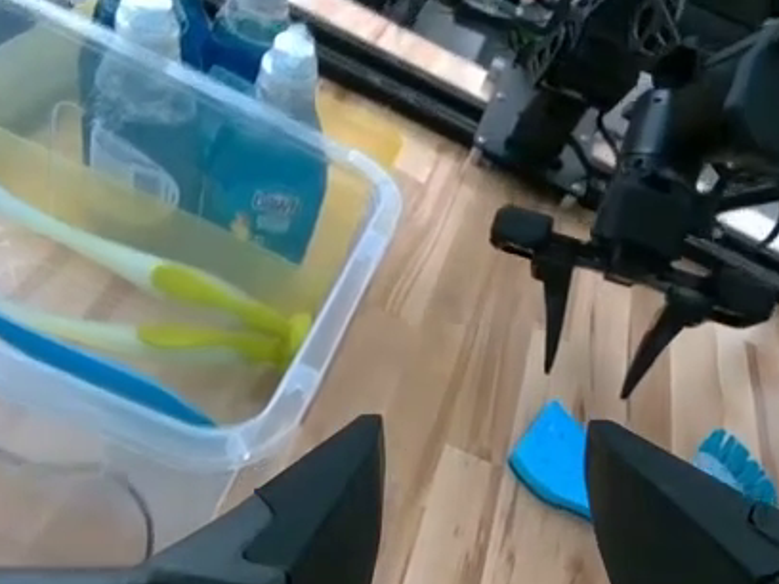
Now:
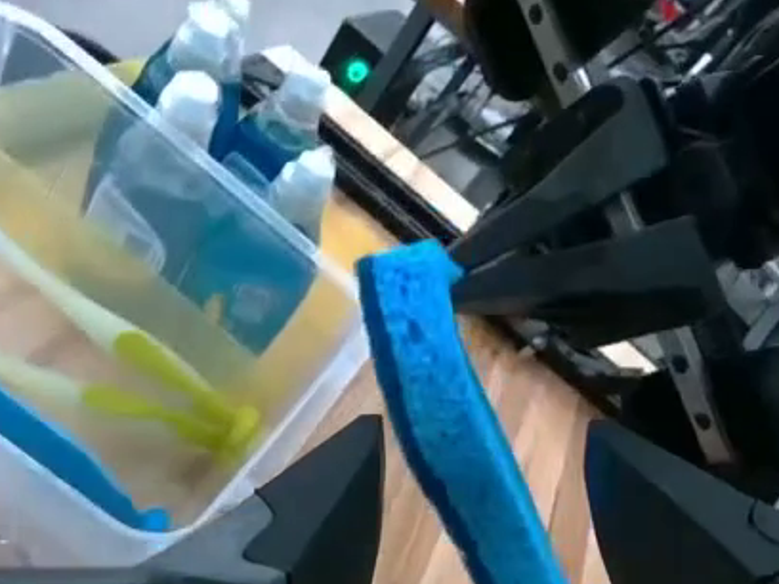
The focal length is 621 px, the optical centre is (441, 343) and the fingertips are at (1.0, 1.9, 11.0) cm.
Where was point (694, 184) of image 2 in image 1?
out of view
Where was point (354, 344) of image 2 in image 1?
[378, 216]
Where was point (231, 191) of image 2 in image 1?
[215, 97]
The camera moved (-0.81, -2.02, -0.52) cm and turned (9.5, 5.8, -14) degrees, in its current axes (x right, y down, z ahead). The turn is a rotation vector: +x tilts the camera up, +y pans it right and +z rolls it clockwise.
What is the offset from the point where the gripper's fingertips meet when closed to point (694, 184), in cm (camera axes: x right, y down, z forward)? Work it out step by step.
In image 1: out of view, so can't triangulate
Depth by eye ≈ 18.2 cm
Right of the camera = (x - centre x) * depth / focal length = (694 - 441) * 18.2 / 621 = 7.4 cm
Down from the camera = (y - centre y) * depth / focal length = (184 - 343) * 18.2 / 621 = -4.7 cm
Offset = (right, down, depth) - fingertips = (7.4, -4.7, 18.2) - (1.0, 1.9, 11.0) = (6.4, -6.6, 7.2) cm
Between the fingers? no
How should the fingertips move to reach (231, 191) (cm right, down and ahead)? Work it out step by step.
In image 1: (215, 97)
Lens distortion: small
Without the rotation = (215, 97) rotated by (-9.5, -5.8, 14) degrees = (211, 149)
Parallax in y = 149 - 191 = -42 px
Pixels from centre = 149 - 343 = -194 px
Depth = (focal length * move down - pixels from centre * move ahead) / parallax = (621 * (-2.02) - (-194) * (-0.52)) / (-42) = (-1254.42 - 100.88) / (-42) = -1355.3 / (-42) = 32.3 cm
Right of the camera = (x - centre x) * depth / focal length = (231 - 441) * 32.3 / 621 = -10.9 cm
Down from the camera = (y - centre y) * depth / focal length = (191 - 343) * 32.3 / 621 = -7.9 cm
Offset = (right, down, depth) - fingertips = (-10.9, -7.9, 32.3) - (1.0, 1.9, 11.0) = (-11.9, -9.8, 21.3) cm
Between the fingers? no
